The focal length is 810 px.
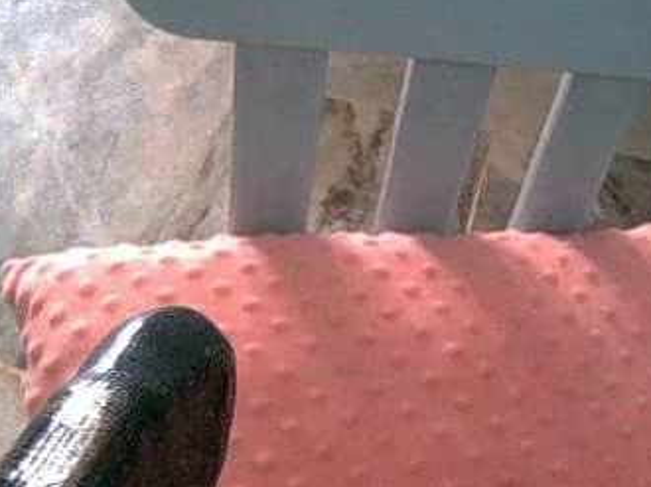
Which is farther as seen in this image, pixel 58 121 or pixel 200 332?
pixel 58 121

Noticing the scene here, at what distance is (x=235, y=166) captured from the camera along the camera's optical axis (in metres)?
0.441

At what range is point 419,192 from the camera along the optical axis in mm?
462

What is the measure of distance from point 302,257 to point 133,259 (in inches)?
3.45

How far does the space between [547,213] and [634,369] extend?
4.80 inches

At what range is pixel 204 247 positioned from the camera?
17.35 inches

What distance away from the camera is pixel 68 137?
0.878m

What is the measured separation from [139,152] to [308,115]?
0.496 meters

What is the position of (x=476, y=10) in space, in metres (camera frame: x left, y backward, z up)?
(-0.072, -0.378, 0.109)

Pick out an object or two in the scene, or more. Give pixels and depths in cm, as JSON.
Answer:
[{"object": "pillow", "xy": [409, 424], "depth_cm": 37.0}]

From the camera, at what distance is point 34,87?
90.5 cm

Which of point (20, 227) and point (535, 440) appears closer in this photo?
point (535, 440)

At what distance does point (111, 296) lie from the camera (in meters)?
0.413

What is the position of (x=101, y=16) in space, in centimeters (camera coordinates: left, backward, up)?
(25.1, -97.0, 25.6)

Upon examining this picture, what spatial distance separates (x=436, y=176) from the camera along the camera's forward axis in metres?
0.456

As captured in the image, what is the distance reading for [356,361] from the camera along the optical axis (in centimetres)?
38.6

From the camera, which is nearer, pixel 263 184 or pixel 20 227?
pixel 263 184

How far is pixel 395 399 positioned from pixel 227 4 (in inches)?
7.67
